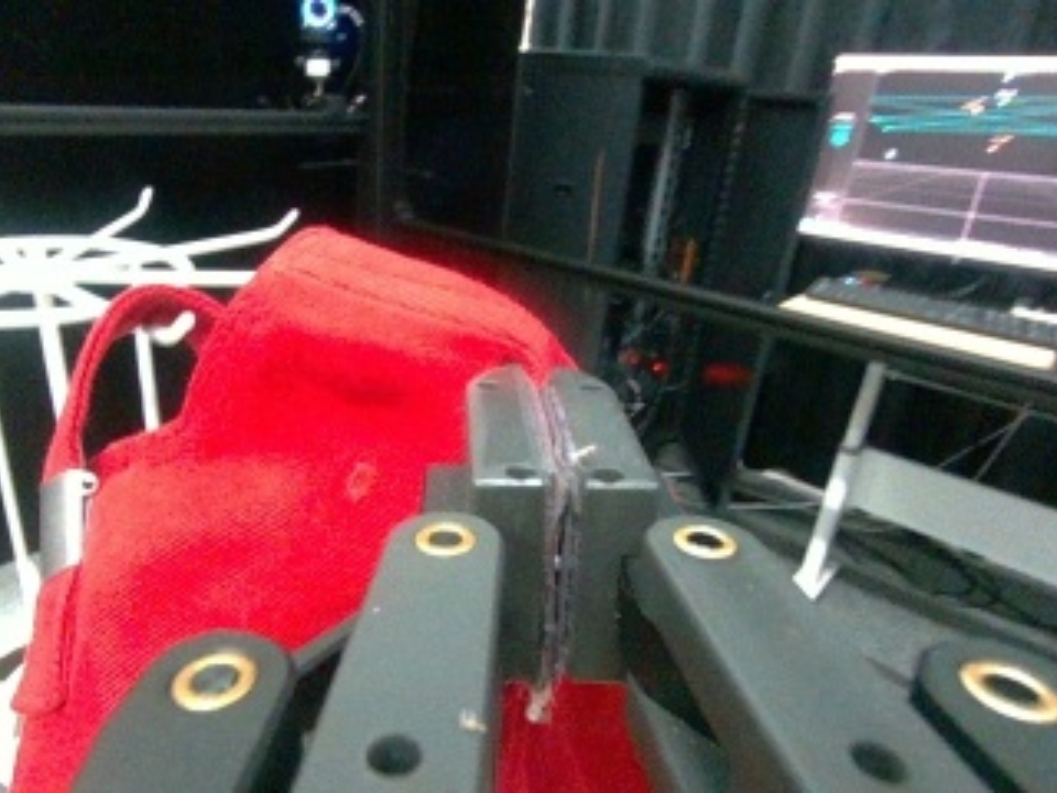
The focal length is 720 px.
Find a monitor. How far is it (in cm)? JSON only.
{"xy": [989, 160], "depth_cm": 128.6}
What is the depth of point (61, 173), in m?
1.10
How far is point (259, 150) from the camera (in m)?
1.35
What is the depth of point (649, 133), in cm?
191.2
